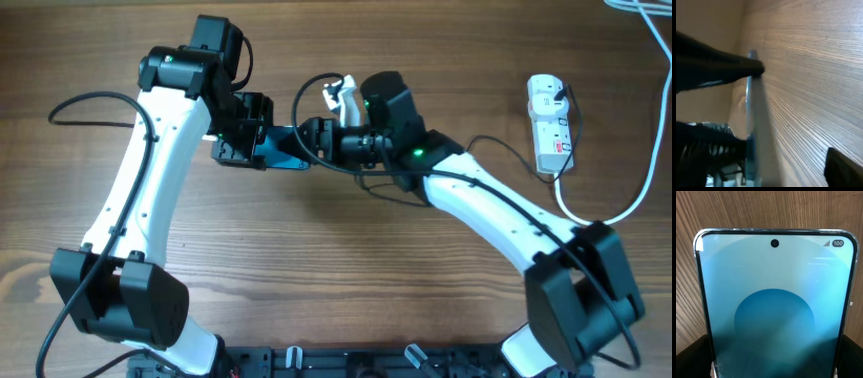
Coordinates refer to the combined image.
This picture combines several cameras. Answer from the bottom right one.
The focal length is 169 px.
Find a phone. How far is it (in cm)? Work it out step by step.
Position in the image: (775, 284)
Edges: (703, 303), (848, 303)
Apparent size = 848 - 703 = 145 px
Actual size: about 7.1 cm
Distance from the camera = focal length * actual size / apparent size = 169 * 7.1 / 145 = 8.3 cm
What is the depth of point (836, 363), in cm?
9.1
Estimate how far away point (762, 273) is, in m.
0.077
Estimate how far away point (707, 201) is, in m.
0.208
